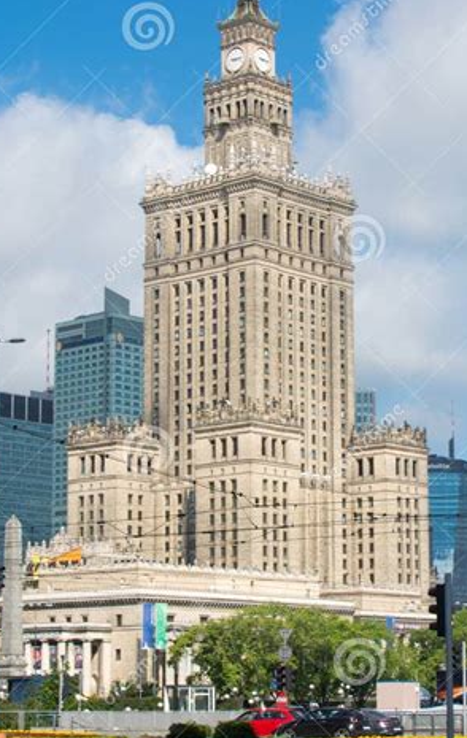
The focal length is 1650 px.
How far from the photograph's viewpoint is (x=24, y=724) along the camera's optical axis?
7132cm

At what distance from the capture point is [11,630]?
79637 mm

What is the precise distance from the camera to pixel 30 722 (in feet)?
238

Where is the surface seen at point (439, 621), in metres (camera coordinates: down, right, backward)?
(4.97, 4.04, -32.51)

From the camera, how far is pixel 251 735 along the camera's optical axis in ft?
159

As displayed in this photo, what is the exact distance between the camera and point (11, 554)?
262 feet

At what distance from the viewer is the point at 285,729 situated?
6142cm

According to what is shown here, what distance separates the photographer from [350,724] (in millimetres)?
61733

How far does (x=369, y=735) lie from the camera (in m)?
58.8

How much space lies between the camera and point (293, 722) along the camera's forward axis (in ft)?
203
